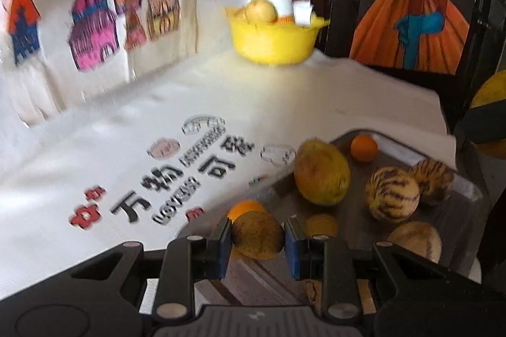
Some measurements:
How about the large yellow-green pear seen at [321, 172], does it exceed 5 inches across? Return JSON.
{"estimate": false}
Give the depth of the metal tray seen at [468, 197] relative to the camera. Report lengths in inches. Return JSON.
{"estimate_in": 11.0}
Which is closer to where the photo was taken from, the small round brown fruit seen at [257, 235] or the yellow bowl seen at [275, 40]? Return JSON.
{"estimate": "small round brown fruit"}
